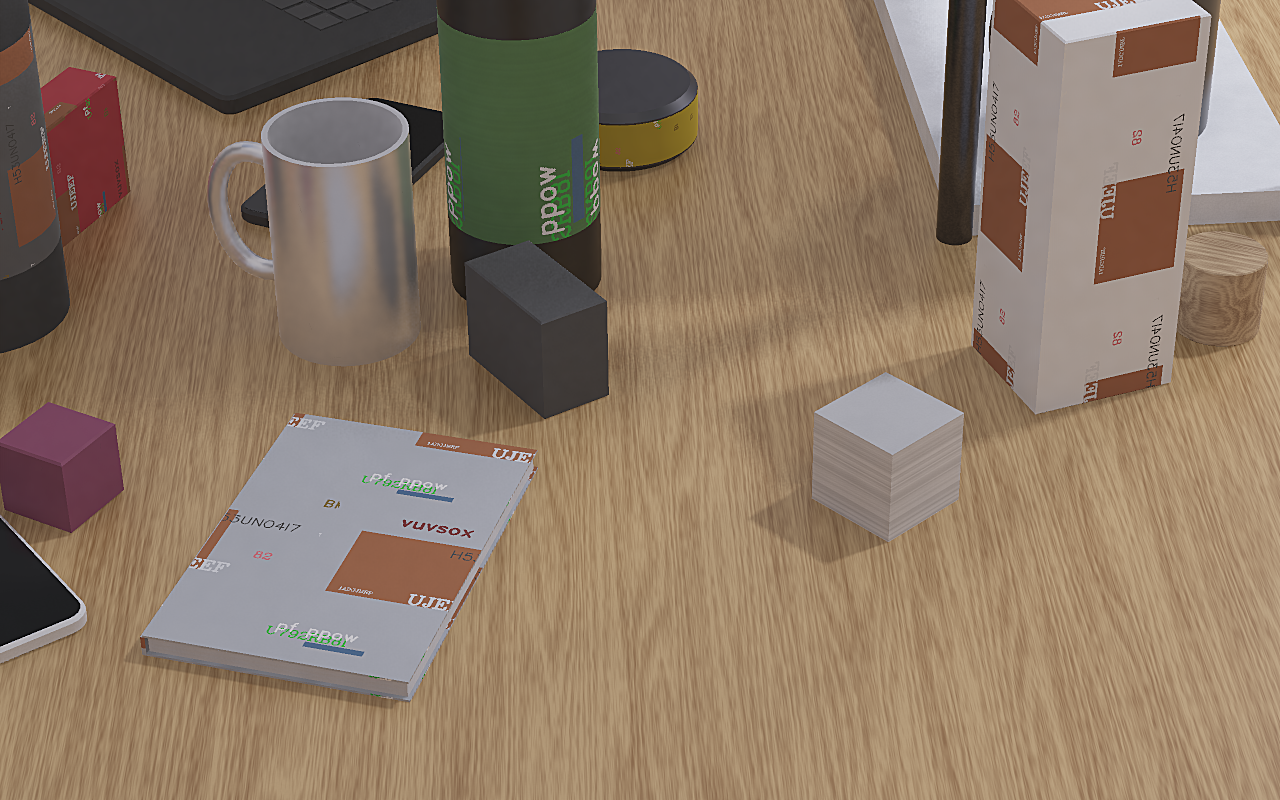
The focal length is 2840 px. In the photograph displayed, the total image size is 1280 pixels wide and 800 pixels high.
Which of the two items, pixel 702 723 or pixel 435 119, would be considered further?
pixel 435 119

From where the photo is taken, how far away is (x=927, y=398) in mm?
1254

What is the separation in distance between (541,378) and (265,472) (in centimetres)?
13.6

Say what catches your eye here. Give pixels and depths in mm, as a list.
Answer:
- box (1086, 193): 1267 mm
- cylinder (1222, 288): 1355 mm

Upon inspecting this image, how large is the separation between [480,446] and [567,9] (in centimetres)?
21.0

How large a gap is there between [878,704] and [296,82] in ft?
2.028

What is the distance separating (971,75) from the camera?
4.605 feet

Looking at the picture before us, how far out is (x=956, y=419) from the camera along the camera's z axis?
48.87 inches

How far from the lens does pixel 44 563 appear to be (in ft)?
4.010

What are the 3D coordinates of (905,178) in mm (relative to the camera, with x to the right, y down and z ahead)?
(142, -118, 1516)

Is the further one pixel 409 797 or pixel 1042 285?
pixel 1042 285

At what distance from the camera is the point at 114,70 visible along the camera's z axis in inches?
64.24

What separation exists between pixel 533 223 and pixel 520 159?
0.036m

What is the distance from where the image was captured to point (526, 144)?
4.435 feet

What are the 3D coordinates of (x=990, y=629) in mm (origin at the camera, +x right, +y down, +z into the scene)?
(147, 96, 1191)

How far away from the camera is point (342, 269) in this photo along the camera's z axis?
4.385 ft

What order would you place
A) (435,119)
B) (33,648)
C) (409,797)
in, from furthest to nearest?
(435,119)
(33,648)
(409,797)

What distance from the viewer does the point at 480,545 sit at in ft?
4.022
